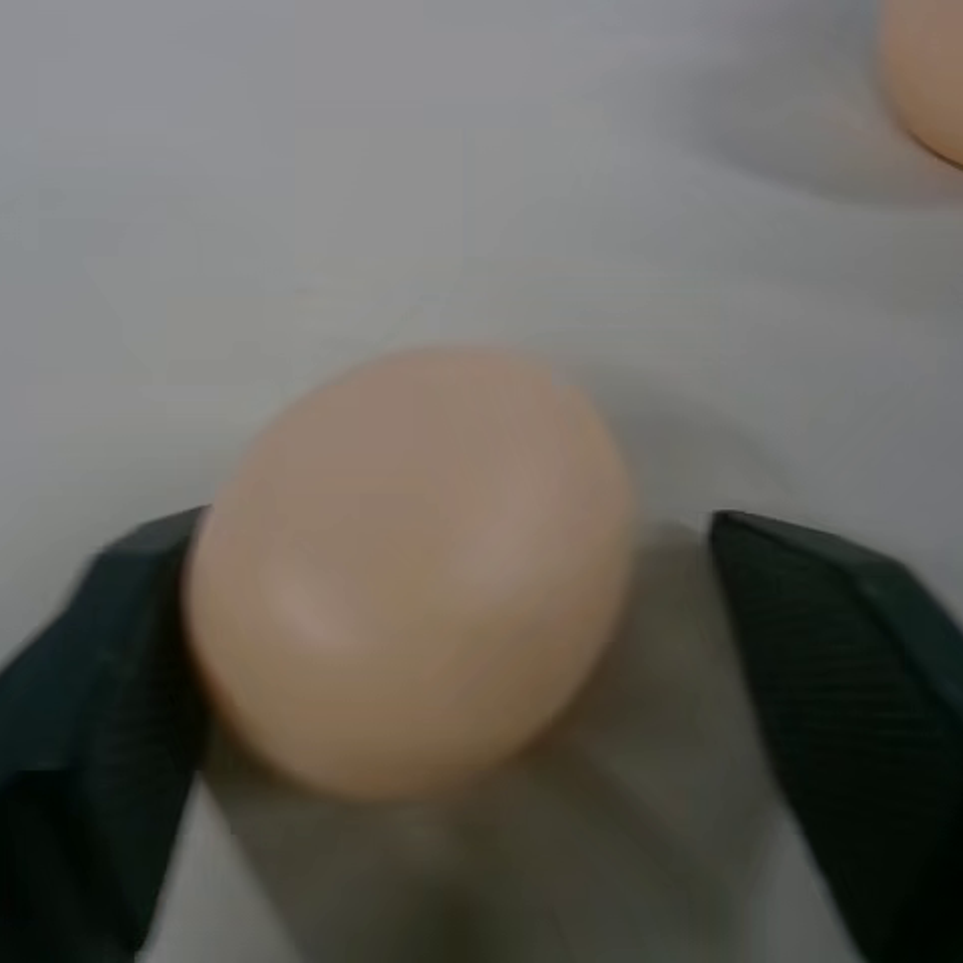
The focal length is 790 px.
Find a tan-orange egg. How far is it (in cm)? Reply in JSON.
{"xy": [408, 586], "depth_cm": 7.0}
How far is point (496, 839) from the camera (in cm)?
8.7
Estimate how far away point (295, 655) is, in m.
0.07
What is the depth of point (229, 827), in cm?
8.8
